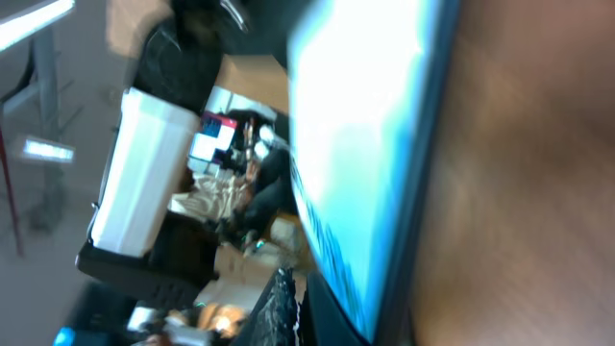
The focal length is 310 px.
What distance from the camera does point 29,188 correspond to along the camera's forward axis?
12.407ft

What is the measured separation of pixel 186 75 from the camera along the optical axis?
0.739 feet

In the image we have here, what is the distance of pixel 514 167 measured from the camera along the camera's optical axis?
16.82 inches

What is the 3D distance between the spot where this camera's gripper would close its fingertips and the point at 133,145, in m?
0.224

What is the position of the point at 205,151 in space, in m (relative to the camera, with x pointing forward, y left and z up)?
(2.845, 0.909, 0.186)

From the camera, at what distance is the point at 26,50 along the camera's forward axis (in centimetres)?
324.3

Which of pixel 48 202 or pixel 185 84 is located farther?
pixel 48 202

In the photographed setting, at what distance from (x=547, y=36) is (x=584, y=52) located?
70 mm

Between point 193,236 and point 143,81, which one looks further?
point 193,236

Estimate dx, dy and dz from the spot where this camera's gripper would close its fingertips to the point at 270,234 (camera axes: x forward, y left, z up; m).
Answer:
(1.962, 0.225, -0.375)

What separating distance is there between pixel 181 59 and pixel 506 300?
445 millimetres

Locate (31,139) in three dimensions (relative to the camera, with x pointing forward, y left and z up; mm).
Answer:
(3612, 3202, 373)

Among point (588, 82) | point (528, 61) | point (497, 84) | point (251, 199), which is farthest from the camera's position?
point (251, 199)

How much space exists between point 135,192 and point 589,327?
0.456 m

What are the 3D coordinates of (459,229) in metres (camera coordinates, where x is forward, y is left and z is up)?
(0.480, -0.240, -0.089)

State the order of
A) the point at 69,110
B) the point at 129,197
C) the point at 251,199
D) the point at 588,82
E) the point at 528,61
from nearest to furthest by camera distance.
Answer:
the point at 129,197 < the point at 588,82 < the point at 528,61 < the point at 251,199 < the point at 69,110

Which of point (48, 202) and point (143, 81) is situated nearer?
point (143, 81)

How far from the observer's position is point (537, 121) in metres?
0.417

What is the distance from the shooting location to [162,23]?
20.7 cm

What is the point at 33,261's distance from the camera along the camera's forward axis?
12.517 ft

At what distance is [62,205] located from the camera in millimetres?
3954

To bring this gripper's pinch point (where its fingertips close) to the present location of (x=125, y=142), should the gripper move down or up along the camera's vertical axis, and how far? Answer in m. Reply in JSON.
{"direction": "up", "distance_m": 0.059}

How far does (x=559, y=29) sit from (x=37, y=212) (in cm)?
511.7

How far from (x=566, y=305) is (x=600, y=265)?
0.053 meters

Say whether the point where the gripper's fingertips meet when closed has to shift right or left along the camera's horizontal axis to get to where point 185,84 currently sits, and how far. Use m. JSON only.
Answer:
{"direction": "left", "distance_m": 0.088}

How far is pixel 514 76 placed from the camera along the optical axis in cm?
47.2

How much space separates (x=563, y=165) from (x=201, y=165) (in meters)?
2.847
